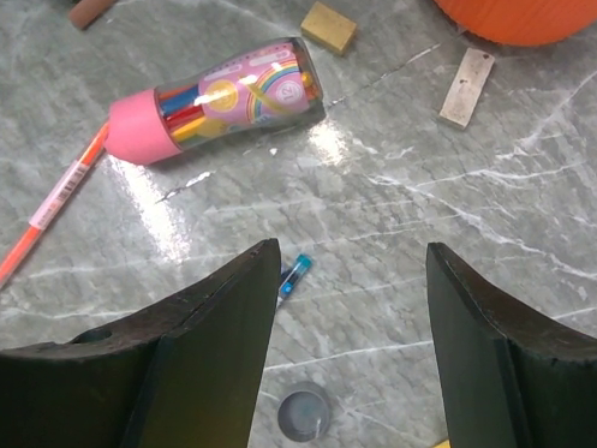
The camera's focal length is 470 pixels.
Query: How wide is the yellow eraser at (324,24) where the fingers would close on it?
(A) 2.3 cm
(B) 11.0 cm
(C) 5.0 cm
(D) 1.1 cm
Result: A
Query: i need the depth for the brown cap at (100,0)
(A) 31.0 cm
(B) 59.0 cm
(C) 16.3 cm
(D) 112.1 cm
Result: A
Query: Please, the length of the yellow eraser at (324,24)?
(A) 3.3 cm
(B) 0.5 cm
(C) 0.9 cm
(D) 1.7 cm
Result: A
